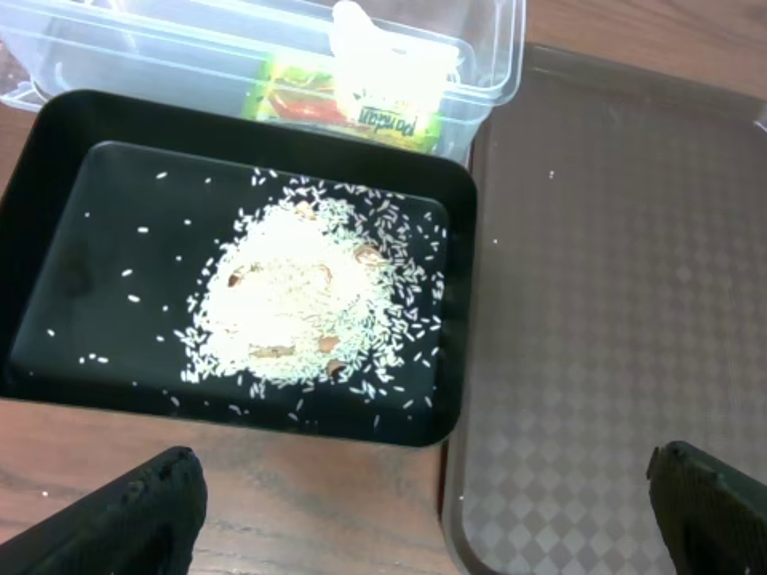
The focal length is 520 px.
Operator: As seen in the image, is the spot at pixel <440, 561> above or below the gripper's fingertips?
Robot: Below
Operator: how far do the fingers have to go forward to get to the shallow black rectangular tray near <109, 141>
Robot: About 28.2 cm
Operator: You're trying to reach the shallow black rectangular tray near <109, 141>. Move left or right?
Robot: Left
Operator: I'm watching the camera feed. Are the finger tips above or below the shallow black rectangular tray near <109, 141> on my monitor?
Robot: Below
